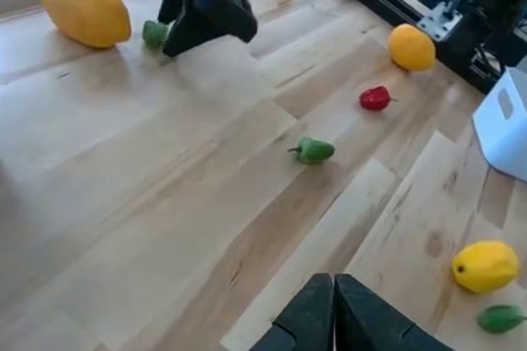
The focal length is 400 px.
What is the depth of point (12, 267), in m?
0.247
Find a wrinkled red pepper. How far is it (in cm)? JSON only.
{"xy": [374, 97], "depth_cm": 49.7}
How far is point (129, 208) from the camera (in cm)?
30.1
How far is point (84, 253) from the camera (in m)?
0.269
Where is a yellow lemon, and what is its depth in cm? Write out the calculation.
Pixel: (486, 260)
Edges: (454, 276), (516, 255)
Apparent span = √((516 − 454)² + (276 − 255)²) = 65 px
True span ≈ 5.9 cm
Distance from the camera = focal length × true span ÷ apparent span = 400 × 5.9 ÷ 65 = 36.3 cm
